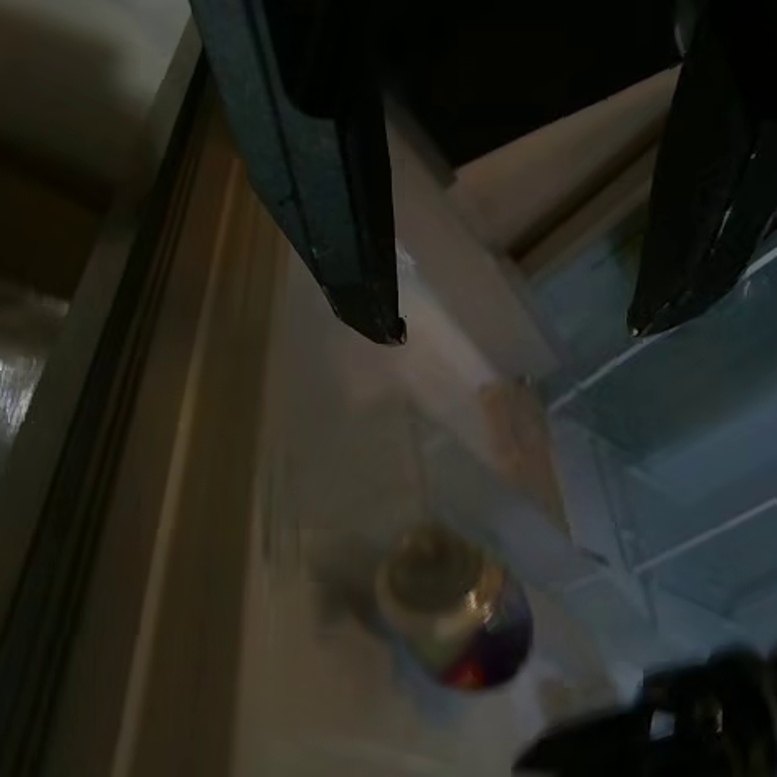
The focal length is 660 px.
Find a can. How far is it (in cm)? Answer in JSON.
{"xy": [453, 619], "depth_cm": 28.9}
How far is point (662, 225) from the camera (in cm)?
9.4
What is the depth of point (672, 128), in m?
0.09
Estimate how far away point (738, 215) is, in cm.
7.7
